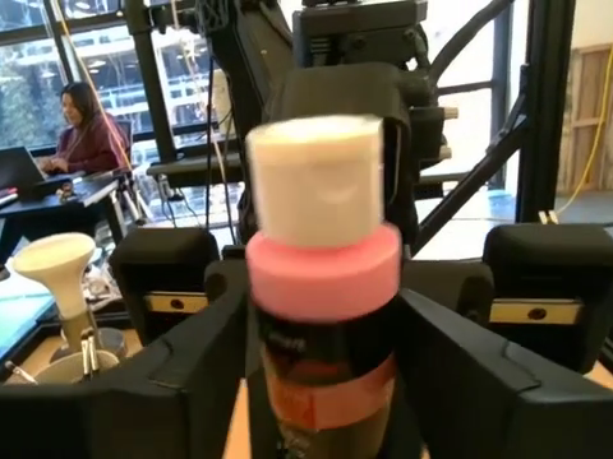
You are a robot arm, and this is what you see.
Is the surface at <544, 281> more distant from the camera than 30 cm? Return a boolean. false
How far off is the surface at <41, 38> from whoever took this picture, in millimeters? around 2868 mm
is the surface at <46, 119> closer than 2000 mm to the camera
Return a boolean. false
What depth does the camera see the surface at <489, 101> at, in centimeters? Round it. around 311 cm
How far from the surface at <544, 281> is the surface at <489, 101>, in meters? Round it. around 3.35 m
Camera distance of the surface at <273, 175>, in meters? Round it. around 0.08 m
